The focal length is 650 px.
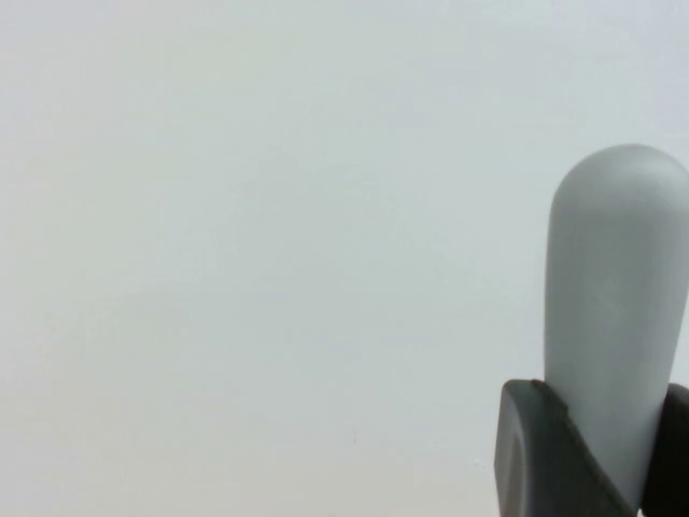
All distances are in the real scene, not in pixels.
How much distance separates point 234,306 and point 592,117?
19.7 cm

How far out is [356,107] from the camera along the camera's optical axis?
310mm

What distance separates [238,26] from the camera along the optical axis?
0.973ft

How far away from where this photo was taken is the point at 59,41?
0.930 feet

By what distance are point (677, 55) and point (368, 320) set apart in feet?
0.659

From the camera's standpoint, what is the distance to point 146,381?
300mm

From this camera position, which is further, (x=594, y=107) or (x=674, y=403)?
(x=594, y=107)

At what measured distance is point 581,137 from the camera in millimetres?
323

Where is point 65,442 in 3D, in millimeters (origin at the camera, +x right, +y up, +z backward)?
(-123, -78, -293)

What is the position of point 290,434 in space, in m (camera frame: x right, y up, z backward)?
(-0.025, -0.084, -0.328)

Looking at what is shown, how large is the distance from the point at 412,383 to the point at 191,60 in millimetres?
192

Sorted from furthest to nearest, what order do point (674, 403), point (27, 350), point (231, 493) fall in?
point (231, 493)
point (27, 350)
point (674, 403)

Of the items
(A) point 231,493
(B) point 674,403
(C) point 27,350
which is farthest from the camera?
(A) point 231,493

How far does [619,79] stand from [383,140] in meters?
0.120

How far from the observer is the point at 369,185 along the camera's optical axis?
1.051 ft

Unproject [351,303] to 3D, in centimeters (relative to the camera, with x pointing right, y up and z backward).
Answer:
(0.5, -1.8, -32.6)

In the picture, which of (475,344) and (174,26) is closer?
(174,26)

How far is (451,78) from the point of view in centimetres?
31.2

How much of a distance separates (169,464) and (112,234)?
11.2 cm

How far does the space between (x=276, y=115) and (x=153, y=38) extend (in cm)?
6.3

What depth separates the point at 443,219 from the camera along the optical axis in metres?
0.323

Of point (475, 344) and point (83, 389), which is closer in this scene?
point (83, 389)

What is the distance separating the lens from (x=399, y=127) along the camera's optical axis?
0.313 meters
